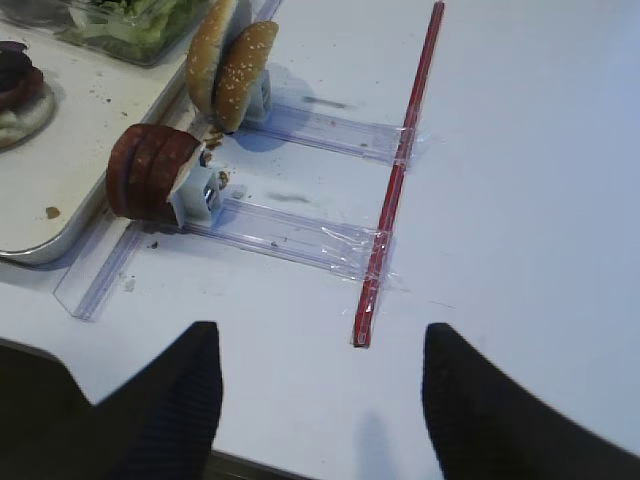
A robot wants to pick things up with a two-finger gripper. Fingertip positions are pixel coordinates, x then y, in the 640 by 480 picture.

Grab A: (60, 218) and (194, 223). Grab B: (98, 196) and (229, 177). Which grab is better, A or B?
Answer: B

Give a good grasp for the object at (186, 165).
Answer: [[90, 200], [225, 164]]

